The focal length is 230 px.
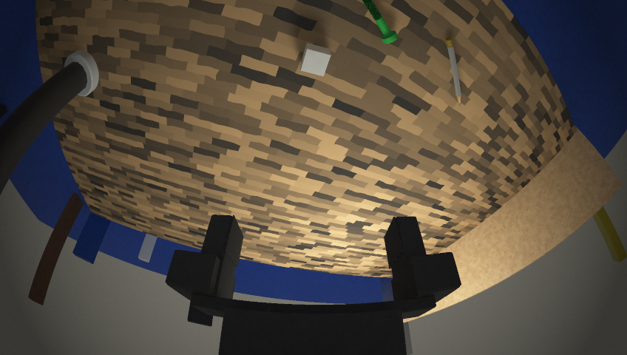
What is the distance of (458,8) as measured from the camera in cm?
22.8

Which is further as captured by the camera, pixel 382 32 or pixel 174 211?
pixel 174 211

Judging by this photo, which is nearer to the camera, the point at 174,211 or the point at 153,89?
the point at 153,89

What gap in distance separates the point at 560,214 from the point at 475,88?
48.8 cm

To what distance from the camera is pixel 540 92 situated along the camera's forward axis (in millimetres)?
304

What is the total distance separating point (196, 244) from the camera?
2.281ft

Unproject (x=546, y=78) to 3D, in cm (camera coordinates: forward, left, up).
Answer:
(27.8, -47.8, 20.2)

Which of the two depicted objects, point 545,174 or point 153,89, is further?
point 545,174

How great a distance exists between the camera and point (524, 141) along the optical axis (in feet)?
1.317

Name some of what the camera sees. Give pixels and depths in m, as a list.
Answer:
- pencil (454, 67): 0.289 m
- cube (315, 59): 0.271 m
- bolt (381, 22): 0.245 m

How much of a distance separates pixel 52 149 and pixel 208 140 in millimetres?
2643

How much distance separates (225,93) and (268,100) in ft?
0.227

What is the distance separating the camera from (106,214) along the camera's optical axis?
0.581 meters

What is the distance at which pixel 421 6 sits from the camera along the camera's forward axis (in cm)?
23.5

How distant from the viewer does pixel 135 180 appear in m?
0.467

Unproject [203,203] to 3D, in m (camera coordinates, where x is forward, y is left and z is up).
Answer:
(0.532, 0.270, -0.065)

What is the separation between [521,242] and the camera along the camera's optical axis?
19.43 inches

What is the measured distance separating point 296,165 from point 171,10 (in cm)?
34.5
